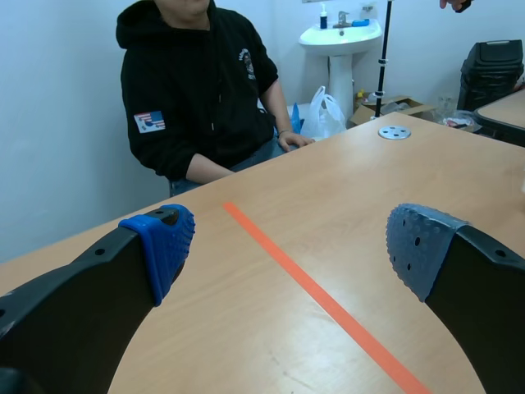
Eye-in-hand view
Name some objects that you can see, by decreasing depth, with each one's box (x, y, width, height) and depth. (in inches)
1. metal faucet: [334, 11, 17, 17], 96.3 in
2. cardboard box: [351, 93, 84, 32], 95.0 in
3. soap dispenser bottle: [320, 2, 7, 28], 92.1 in
4. white pedestal sink: [299, 20, 83, 100], 89.9 in
5. black plastic bin: [458, 40, 65, 71], 86.8 in
6. white plastic bag: [301, 86, 45, 53], 85.1 in
7. black metal pole: [375, 0, 18, 118], 69.8 in
8. round metal disc: [378, 126, 34, 14], 31.7 in
9. orange tape strip: [223, 203, 208, 191], 13.1 in

